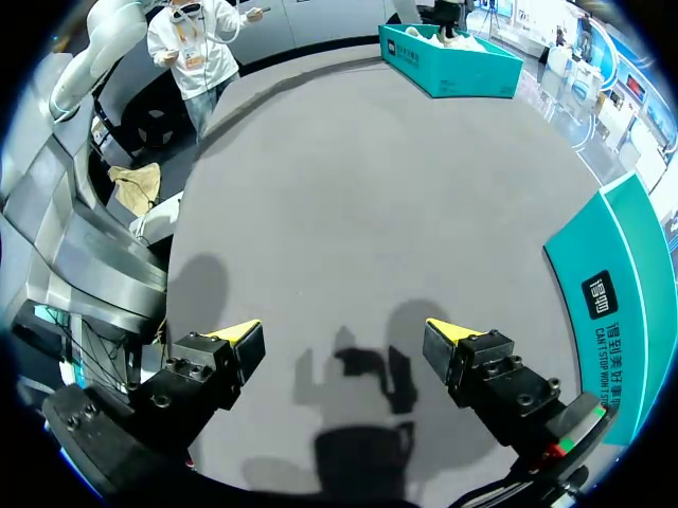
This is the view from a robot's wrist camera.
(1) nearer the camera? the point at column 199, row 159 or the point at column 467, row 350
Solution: the point at column 467, row 350
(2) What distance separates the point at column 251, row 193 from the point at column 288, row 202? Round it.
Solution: 8 centimetres
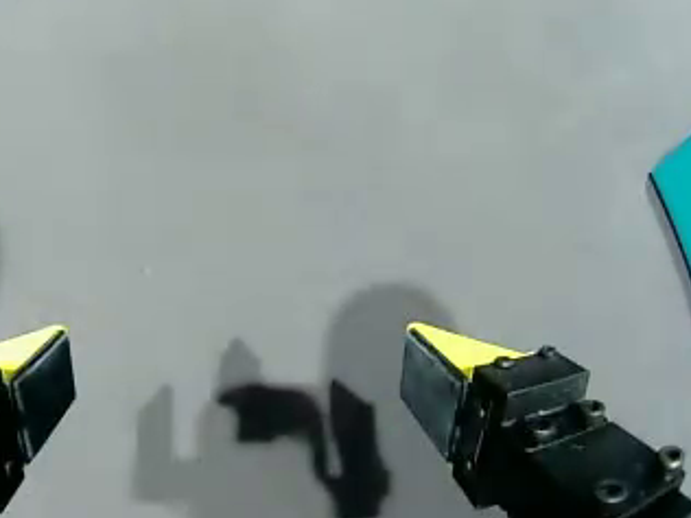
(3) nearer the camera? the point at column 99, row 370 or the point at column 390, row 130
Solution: the point at column 99, row 370
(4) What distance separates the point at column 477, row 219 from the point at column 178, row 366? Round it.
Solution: 20 centimetres
